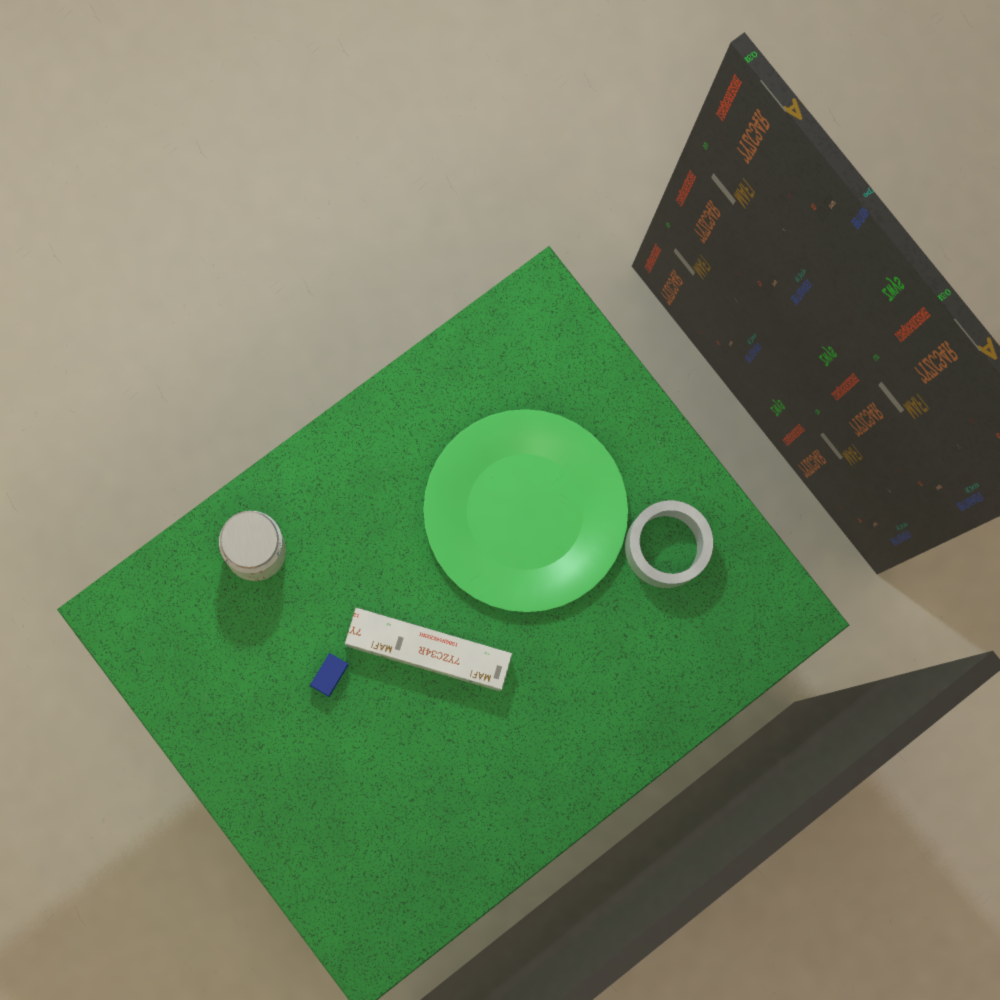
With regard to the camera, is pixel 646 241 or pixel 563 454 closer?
pixel 563 454

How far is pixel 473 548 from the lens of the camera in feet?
7.707

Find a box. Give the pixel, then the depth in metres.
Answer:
[428,649], 2.296 metres

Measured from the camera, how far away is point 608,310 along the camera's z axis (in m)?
3.058

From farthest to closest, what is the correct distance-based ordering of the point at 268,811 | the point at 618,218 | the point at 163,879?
the point at 618,218, the point at 163,879, the point at 268,811

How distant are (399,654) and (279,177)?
41.48 inches

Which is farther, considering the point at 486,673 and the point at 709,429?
the point at 709,429

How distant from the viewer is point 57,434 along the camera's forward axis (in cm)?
298.2

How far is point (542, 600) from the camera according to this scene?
2.334 metres

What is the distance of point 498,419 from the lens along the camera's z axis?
236.4 cm

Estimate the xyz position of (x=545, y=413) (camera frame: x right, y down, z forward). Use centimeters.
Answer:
(5.5, -10.4, 236.7)

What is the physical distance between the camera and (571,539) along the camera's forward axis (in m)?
2.359

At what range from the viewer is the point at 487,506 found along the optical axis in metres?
2.360

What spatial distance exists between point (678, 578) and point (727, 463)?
745 mm

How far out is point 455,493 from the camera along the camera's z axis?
92.72 inches

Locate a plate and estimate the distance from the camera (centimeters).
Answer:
(525, 510), 236.2 centimeters

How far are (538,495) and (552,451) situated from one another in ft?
0.184

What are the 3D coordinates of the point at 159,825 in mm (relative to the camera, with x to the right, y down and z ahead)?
(-503, 481, 2901)

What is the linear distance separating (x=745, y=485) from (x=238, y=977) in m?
1.060
